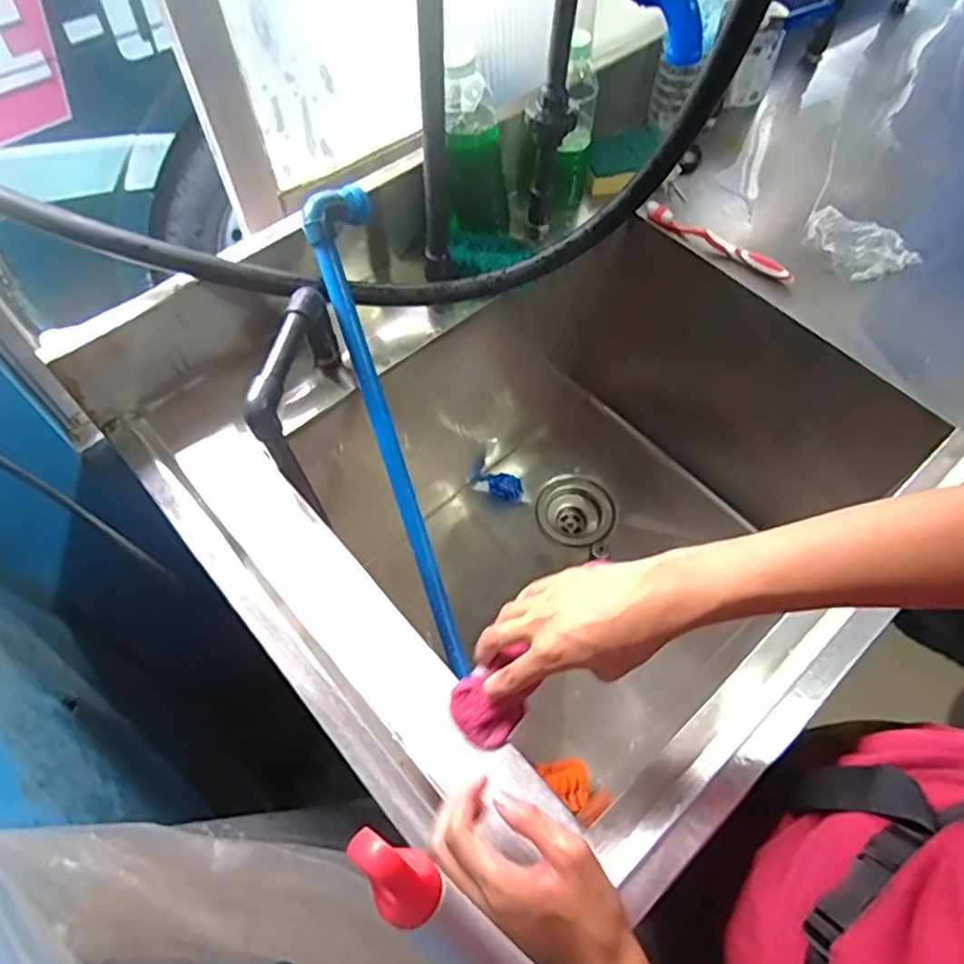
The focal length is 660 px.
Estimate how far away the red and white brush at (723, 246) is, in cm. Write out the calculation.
Opposite edges: (642, 208), (793, 282)
Real size across the view ≈ 19.0 cm
Size in pixels = √((793 - 642)² + (282 - 208)²) = 168 px
Depth = focal length · real size / size in pixels = 660 · 19.0 / 168 = 74.6 cm
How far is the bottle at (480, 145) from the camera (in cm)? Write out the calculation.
Opposite edges: (471, 56), (488, 233)
Real size across the view ≈ 17.8 cm
Size in pixels = √((488 - 471)² + (233 - 56)²) = 178 px
Depth = focal length · real size / size in pixels = 660 · 17.8 / 178 = 66.0 cm
